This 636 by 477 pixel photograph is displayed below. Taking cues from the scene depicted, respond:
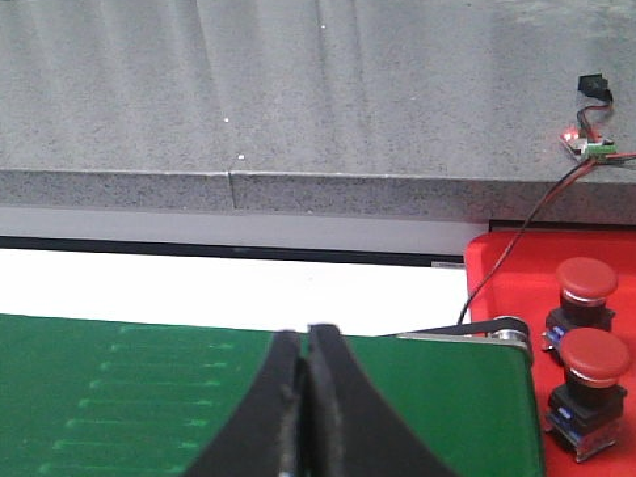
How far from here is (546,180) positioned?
0.501 m

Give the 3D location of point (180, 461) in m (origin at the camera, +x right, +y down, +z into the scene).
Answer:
(-0.072, 0.116, 0.343)

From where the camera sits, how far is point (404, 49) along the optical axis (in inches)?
30.79

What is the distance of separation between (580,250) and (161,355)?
34.2 cm

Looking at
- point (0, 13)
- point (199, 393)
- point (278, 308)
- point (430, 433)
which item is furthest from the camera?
point (0, 13)

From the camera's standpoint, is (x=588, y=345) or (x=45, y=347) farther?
(x=45, y=347)

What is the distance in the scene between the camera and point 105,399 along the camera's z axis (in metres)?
0.382

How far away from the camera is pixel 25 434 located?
365 mm

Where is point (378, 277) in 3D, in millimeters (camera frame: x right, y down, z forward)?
(53, 34, 572)

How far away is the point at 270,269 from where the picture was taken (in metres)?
0.591

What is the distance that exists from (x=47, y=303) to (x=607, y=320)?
451 mm

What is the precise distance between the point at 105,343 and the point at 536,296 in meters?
0.334

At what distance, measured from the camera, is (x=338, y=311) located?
1.764 ft

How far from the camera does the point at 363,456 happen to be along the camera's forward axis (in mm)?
76

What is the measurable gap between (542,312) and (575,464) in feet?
0.457

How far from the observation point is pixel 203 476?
0.237ft

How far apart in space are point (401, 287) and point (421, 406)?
202 millimetres

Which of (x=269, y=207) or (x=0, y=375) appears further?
(x=269, y=207)

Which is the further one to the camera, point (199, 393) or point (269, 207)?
point (269, 207)

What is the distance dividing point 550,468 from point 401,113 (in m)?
0.344

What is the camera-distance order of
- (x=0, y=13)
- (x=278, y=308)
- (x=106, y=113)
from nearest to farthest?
1. (x=278, y=308)
2. (x=106, y=113)
3. (x=0, y=13)

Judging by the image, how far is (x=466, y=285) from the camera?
0.560 meters

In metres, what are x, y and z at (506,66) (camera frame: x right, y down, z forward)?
(0.207, -0.190, 0.708)
